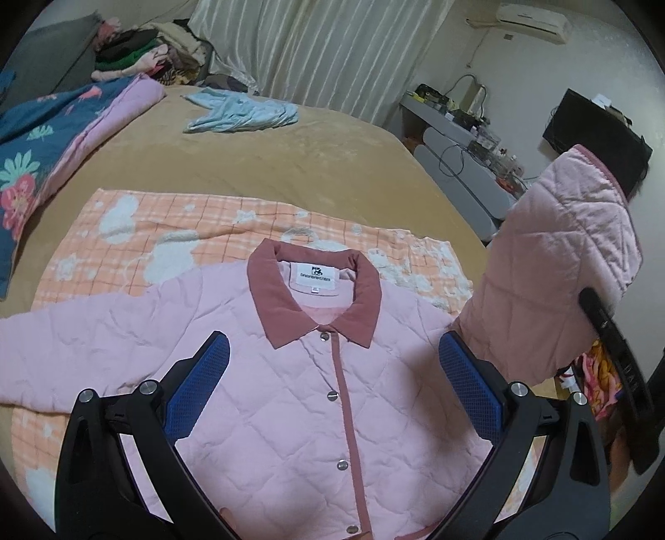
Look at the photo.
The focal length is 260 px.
How far away does the point at (309, 79) sit from the point where this was shot, in inches? Digits only.

78.2

Tell me the distance from the viewpoint to the point at (237, 396). Report lengths in inches. Digits only.

10.7

Which is closer to the camera if you compare the point at (396, 78) and the point at (283, 265)?

point at (283, 265)

Tell me if the point at (411, 415) is farther away than the point at (397, 94). True or false?

false

Give me the range from the camera to the point at (314, 143). Report lengths in inches. Digits only.

36.0

If I drew a straight line from the point at (283, 265) to the point at (411, 415), how long would it be, in inches? Digits only.

12.9

